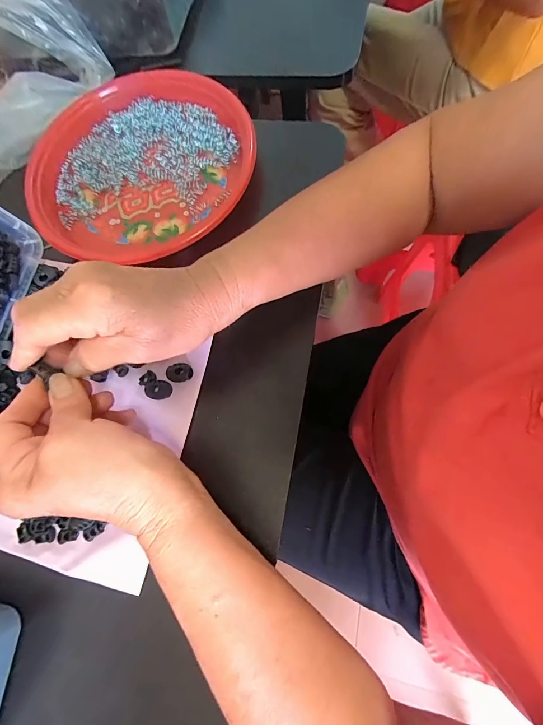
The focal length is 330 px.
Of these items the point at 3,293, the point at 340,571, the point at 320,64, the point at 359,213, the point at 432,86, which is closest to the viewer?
the point at 359,213

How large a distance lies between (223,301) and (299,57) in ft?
2.837

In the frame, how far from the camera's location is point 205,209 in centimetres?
33.9

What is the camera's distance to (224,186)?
13.66 inches

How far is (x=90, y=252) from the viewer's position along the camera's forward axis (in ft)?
1.040

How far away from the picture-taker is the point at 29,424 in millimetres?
210

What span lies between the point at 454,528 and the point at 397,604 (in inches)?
8.87

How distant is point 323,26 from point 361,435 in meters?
0.823

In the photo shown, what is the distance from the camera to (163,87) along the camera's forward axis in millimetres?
366

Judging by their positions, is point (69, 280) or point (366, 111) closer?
point (69, 280)

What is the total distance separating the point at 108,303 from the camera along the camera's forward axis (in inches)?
7.01

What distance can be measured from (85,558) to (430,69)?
811 millimetres

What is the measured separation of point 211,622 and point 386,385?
0.859 ft

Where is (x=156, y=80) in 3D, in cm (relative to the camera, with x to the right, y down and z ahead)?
(-12.6, -30.9, 36.3)

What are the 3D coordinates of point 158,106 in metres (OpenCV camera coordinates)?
(-0.127, -0.288, 0.372)

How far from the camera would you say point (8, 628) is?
0.785ft

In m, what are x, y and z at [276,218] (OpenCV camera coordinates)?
(0.004, -0.113, 0.260)

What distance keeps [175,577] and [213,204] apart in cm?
32.1

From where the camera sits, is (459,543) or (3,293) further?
(3,293)

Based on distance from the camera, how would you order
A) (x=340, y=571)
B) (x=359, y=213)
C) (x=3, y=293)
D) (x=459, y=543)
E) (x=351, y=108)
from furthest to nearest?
(x=351, y=108)
(x=340, y=571)
(x=3, y=293)
(x=359, y=213)
(x=459, y=543)

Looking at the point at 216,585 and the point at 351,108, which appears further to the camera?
the point at 351,108

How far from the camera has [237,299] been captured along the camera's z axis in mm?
228

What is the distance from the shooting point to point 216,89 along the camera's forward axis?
0.347 metres
